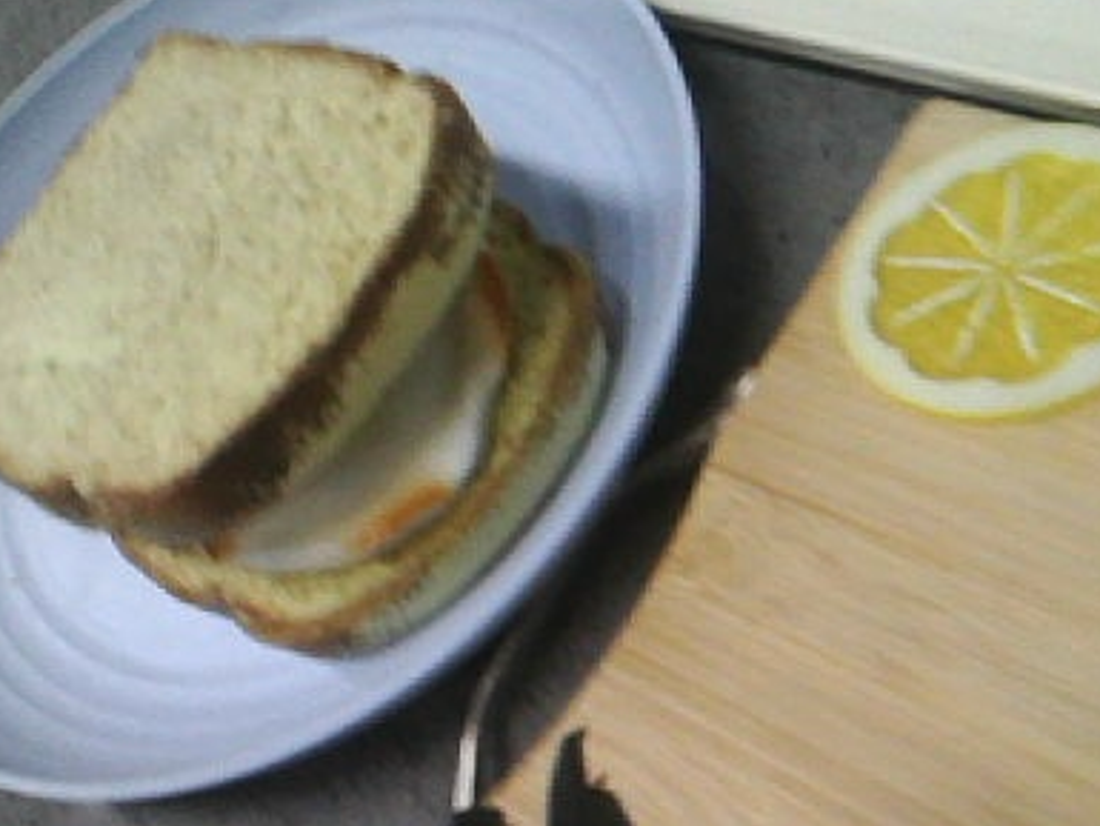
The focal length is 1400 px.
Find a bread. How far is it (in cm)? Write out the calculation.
Pixel: (252, 238)
Endpoints: (45, 502), (389, 64)
Apparent size = √((389 − 45)² + (502 − 64)²) = 557 px
Actual size ≈ 10.4 cm
Depth = focal length × actual size ÷ apparent size = 1400 × 10.4 ÷ 557 = 26.1 cm
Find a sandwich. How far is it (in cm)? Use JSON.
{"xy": [272, 347], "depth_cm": 24.5}
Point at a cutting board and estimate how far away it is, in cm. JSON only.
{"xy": [1021, 733], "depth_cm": 21.8}
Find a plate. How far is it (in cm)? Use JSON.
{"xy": [4, 638], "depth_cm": 32.6}
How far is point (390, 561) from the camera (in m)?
0.267
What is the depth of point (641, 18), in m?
0.283
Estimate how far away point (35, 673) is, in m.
0.317
